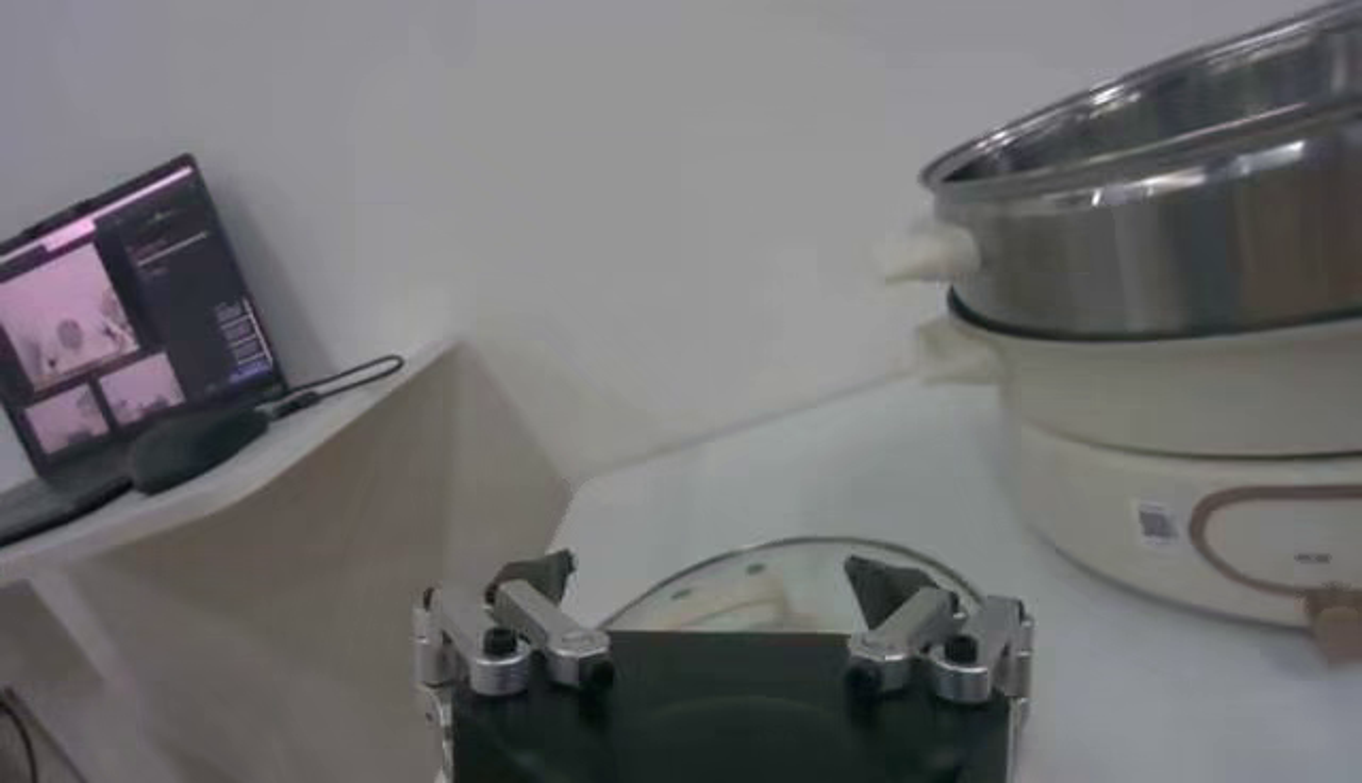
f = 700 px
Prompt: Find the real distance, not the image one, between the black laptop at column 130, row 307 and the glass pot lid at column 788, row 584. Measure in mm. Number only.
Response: 728

